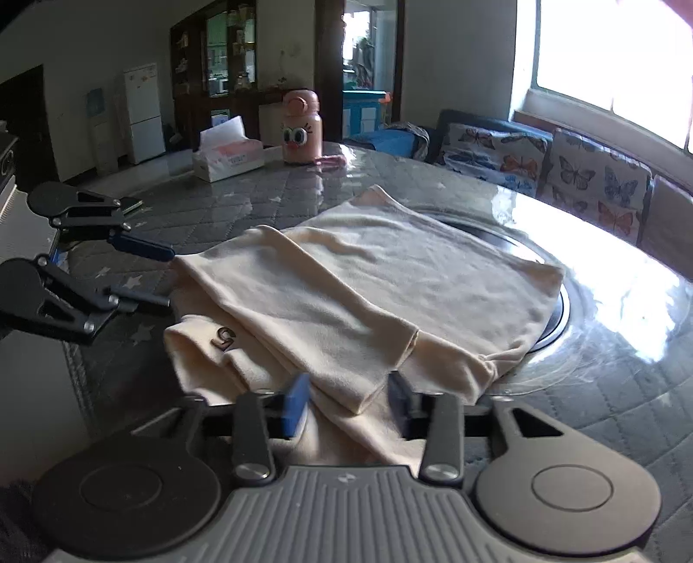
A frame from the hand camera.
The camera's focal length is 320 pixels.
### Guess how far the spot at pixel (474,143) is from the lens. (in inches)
61.9in

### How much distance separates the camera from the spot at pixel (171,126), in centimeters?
374.9cm

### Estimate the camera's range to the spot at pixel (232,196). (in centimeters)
47.2cm

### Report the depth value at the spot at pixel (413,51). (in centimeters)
169.6cm

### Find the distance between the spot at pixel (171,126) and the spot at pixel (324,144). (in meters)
4.493m

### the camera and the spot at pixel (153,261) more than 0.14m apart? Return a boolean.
true

